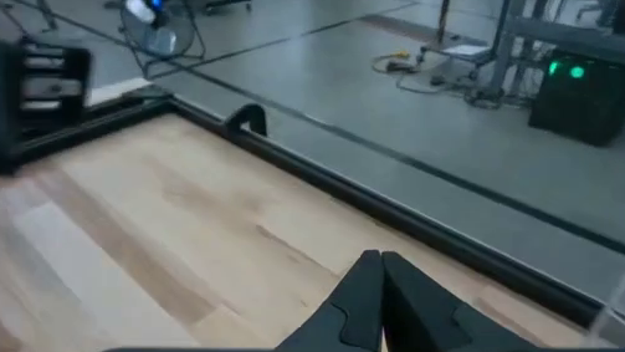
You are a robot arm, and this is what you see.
What's the difference between how far the point at column 351, row 52 is and how far the point at column 362, row 116 is from the camera (metres)?
0.98 m
Compare the point at column 522, row 57 with the point at column 395, row 233: which one is closer to the camera?
The point at column 395, row 233
What distance is the point at column 184, row 219 from the camera at (metres)?
0.46 m
What's the camera's distance to the point at column 410, row 29 (metres)?
4.12 m
The point at column 352, row 159 — depth (metres)?
2.15 m
How far is it from the point at column 184, row 219 over to the point at column 362, row 116 (metres)?
2.21 m
